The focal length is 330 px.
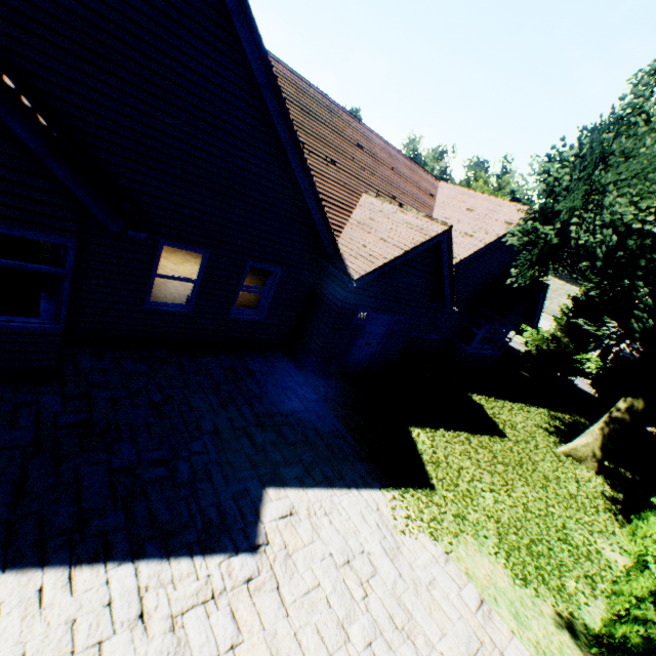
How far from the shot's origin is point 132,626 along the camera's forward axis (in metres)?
3.44

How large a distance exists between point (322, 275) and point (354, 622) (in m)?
7.66

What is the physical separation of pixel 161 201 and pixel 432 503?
8267 mm

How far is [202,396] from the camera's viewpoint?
6977mm

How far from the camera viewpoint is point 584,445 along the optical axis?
39.2 ft

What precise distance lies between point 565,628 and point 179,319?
377 inches

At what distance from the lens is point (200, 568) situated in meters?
4.16

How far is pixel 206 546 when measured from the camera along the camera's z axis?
4414mm

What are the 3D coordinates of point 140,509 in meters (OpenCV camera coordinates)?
(-2.56, 2.49, 4.48)

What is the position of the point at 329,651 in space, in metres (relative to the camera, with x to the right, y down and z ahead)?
(0.02, 3.90, 3.96)

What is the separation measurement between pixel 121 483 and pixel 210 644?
7.72 ft

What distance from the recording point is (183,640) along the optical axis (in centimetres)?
351

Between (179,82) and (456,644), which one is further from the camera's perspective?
(179,82)

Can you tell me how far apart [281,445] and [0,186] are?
5870 mm

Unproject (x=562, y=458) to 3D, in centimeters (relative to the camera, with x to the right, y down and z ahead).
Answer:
(833, 465, 1167)

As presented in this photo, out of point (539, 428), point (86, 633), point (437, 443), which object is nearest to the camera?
point (86, 633)

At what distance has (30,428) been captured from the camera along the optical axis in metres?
4.84

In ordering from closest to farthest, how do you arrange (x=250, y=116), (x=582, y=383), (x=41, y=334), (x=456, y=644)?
1. (x=456, y=644)
2. (x=41, y=334)
3. (x=250, y=116)
4. (x=582, y=383)

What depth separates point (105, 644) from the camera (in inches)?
128

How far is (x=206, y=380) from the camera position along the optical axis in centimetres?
748

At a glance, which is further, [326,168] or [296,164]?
[326,168]

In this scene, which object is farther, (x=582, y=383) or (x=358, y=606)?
(x=582, y=383)

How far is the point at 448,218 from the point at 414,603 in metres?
14.1
